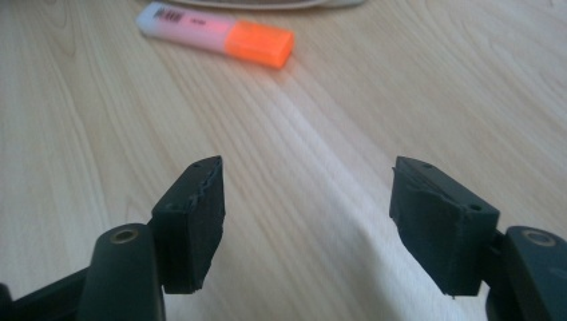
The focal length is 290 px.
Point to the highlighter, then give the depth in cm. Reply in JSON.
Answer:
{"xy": [214, 34], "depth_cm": 19.0}

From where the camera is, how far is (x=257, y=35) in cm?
18.4

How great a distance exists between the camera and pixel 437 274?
0.240ft

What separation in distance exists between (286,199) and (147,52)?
0.508 ft

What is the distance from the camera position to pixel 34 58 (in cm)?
22.6

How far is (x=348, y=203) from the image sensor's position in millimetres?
146

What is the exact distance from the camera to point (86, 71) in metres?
0.212

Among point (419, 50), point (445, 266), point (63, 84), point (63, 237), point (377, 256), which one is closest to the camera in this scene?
point (445, 266)

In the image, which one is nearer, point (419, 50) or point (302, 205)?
point (302, 205)

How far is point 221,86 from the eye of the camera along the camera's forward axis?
0.622 ft

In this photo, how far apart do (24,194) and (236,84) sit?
143mm

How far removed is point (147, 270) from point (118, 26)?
24.1 cm

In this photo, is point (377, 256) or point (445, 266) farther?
point (377, 256)

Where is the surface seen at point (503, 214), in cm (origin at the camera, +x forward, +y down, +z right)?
(13.5, 2.6, 10.3)

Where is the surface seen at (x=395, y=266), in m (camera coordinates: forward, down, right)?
(0.132, 0.049, 0.051)

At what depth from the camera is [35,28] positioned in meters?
0.242

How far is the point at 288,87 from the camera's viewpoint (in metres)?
0.182

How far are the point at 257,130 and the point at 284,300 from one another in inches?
3.62
